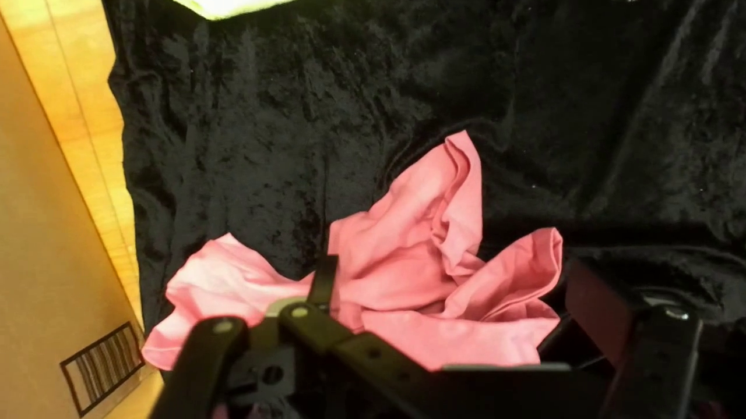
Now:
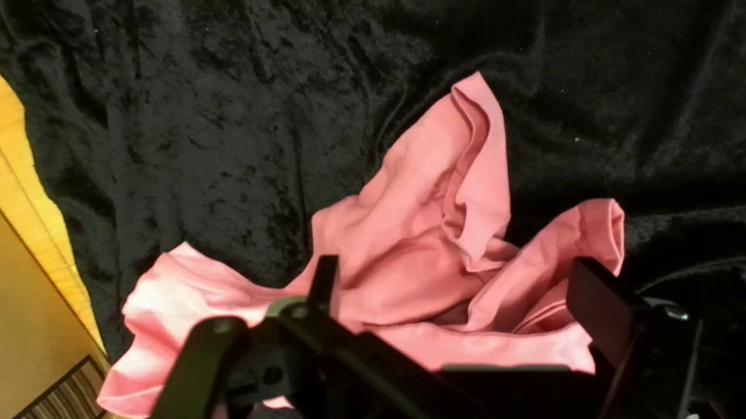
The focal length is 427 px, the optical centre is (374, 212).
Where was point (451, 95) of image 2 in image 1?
[444, 144]
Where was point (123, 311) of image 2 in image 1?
[169, 284]
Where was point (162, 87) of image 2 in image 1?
[231, 115]
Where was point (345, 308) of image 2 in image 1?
[348, 294]
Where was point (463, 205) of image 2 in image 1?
[447, 222]
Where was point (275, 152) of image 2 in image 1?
[309, 172]
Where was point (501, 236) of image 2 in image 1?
[473, 253]
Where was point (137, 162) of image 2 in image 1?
[201, 169]
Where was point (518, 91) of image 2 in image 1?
[493, 147]
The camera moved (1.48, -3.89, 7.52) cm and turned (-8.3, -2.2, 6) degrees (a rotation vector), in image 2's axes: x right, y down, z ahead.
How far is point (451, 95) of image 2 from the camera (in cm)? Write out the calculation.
Same point in image 1: (444, 144)
Lens distortion: small
With the camera's turn undone = (444, 144) rotated by (8.3, 2.2, -6) degrees = (453, 70)
Parallax in y = 70 - 95 = -25 px
Pixels from centre = 70 - 212 = -142 px
Depth = (focal length * move down - pixels from centre * move ahead) / parallax = (427 * (-3.89) - (-142) * 7.52) / (-25) = (-1661.03 - (-1067.84)) / (-25) = -593.19 / (-25) = 23.7 cm
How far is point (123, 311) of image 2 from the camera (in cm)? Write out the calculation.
Same point in image 1: (169, 284)
Lens distortion: small
With the camera's turn undone = (169, 284) rotated by (8.3, 2.2, -6) degrees = (197, 240)
Parallax in x = 197 - 123 = 74 px
Pixels from centre = 197 - 374 = -177 px
Depth = (focal length * move right - pixels from centre * move ahead) / parallax = (427 * 1.48 - (-177) * 7.52) / 74 = (631.96 - (-1331.04)) / 74 = 1963 / 74 = 26.5 cm
